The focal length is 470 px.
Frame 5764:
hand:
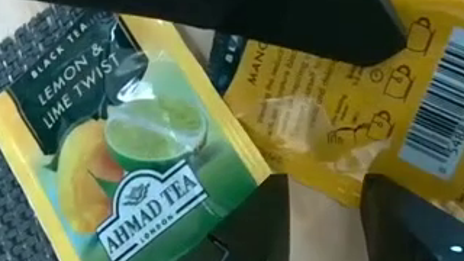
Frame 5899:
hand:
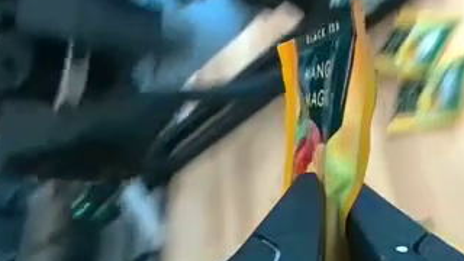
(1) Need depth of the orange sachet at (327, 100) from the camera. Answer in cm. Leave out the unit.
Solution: 10.2
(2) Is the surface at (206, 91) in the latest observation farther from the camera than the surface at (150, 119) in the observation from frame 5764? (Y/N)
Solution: Y
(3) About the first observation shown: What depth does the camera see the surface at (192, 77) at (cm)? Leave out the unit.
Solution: 12.4
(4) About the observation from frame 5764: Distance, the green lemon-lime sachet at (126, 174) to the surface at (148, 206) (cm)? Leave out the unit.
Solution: 1.1
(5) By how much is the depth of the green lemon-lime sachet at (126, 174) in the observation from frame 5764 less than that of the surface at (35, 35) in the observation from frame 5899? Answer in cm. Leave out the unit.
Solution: 6.5
